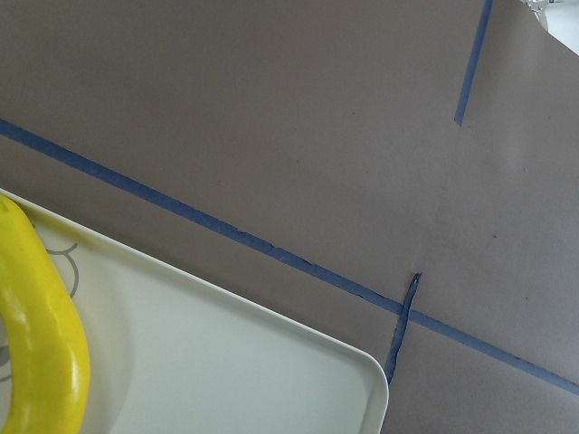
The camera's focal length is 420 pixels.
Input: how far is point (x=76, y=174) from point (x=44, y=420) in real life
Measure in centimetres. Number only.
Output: 16.0
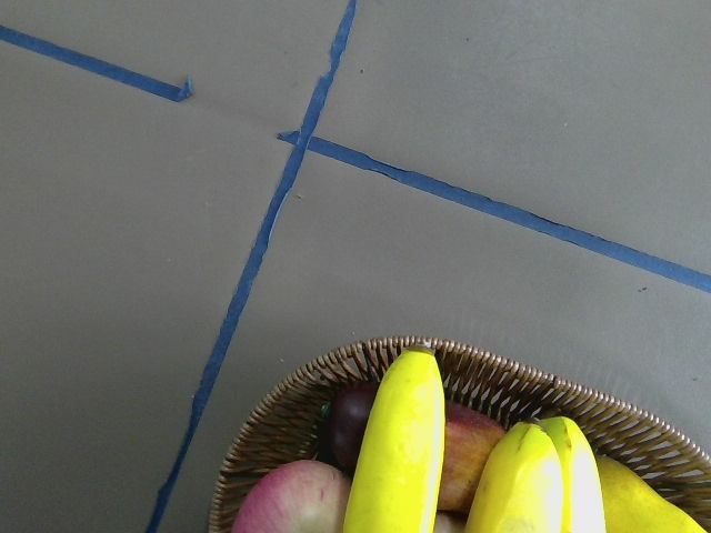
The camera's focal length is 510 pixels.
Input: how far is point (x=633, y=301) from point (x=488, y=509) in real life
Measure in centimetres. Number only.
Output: 17.0
